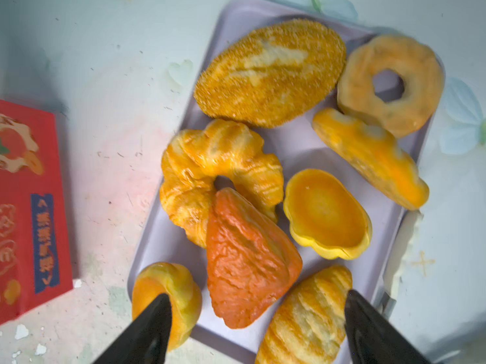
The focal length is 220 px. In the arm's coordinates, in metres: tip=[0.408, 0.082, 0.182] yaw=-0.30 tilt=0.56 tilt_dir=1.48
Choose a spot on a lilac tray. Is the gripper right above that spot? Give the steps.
Lilac tray: pixel (293, 141)
Going straight down, the gripper lands at: (267, 248)
Offset right in the picture ≈ 0.029 m
Offset up in the picture ≈ 0.104 m
Picture right, in the arm's axes = (cos(yaw), sin(yaw)) = (cos(-0.30), sin(-0.30)) = (0.955, -0.296)
Picture up, in the arm's axes = (-sin(yaw), cos(yaw)) = (0.296, 0.955)
Move = offset right × picture right + offset up × picture up = 0.029 × (0.955, -0.296) + 0.104 × (0.296, 0.955) = (0.058, 0.091) m
Target = tip + move = (0.408, 0.082) + (0.058, 0.091) = (0.466, 0.173) m
Distance to move = √(0.058² + 0.091²) = 0.108 m
Lined up (within 0.02 m)? 0.108 ≥ 0.02, so no
